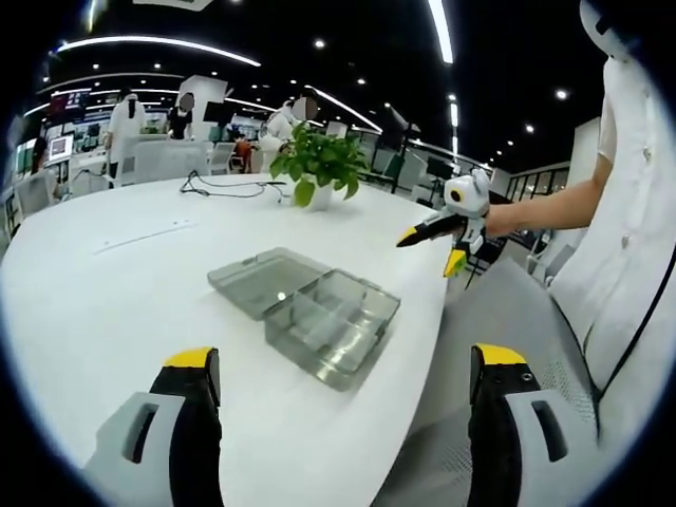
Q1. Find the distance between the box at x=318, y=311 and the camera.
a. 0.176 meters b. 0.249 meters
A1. b. 0.249 meters

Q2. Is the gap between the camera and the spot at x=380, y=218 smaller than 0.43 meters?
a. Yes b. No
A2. b. No

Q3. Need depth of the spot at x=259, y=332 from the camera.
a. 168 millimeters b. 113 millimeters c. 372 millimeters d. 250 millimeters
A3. d. 250 millimeters

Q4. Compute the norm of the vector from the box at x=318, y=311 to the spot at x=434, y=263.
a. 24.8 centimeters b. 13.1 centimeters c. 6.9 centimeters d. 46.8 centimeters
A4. d. 46.8 centimeters

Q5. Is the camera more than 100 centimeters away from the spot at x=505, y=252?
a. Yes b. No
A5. a. Yes

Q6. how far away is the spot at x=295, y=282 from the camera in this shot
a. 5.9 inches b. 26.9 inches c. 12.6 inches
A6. c. 12.6 inches

